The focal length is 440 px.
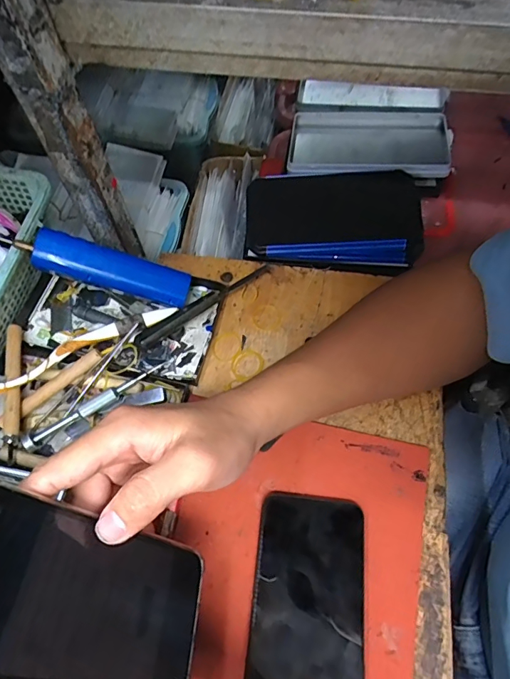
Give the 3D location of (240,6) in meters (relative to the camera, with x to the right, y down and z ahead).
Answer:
(-0.008, -0.184, 0.242)

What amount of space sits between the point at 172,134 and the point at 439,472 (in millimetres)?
537

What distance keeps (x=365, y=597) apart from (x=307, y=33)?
14.25 inches

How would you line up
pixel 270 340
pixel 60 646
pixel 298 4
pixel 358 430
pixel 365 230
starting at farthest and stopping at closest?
pixel 365 230, pixel 270 340, pixel 358 430, pixel 298 4, pixel 60 646

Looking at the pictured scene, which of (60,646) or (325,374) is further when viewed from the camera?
(325,374)

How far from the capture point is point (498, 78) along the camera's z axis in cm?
25.1

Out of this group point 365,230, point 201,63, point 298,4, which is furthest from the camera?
point 365,230

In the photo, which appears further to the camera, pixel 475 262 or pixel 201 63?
pixel 475 262

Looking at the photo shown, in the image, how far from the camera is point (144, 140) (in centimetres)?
61.3

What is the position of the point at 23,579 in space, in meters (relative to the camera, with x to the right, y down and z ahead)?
(-0.106, 0.110, 0.200)

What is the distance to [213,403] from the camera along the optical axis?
274 millimetres

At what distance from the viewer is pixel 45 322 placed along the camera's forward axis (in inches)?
16.23

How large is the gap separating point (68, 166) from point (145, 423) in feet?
0.68

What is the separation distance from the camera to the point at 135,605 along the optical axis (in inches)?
9.22

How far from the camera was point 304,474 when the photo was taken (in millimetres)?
346

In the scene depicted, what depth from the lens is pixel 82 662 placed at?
205 millimetres

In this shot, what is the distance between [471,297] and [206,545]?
0.880 feet

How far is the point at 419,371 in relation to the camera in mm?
340

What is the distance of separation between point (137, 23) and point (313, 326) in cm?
26.2

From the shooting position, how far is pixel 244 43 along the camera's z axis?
258 mm

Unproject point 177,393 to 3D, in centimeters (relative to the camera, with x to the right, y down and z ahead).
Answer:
(-6.7, 4.7, 37.9)

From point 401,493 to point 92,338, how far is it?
28.4cm

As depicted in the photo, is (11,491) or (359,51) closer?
(11,491)
